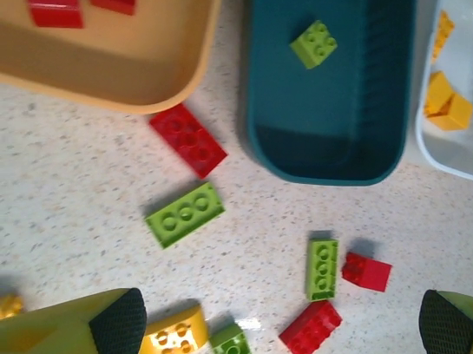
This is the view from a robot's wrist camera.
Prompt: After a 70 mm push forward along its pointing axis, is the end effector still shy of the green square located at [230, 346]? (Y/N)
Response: Y

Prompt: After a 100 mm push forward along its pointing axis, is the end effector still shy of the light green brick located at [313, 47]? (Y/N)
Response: Y

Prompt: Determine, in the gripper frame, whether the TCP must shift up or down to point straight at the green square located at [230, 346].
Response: down

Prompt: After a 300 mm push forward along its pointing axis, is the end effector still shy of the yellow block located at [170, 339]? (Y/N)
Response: N

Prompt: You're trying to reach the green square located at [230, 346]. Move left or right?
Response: left

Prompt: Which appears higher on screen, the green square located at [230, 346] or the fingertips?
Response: the fingertips

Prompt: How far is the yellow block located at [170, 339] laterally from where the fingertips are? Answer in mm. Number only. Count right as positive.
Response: -95

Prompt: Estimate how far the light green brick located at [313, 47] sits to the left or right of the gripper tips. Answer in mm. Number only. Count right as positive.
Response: 28

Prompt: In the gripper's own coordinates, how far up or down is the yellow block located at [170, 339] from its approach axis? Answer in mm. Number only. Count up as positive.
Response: -176

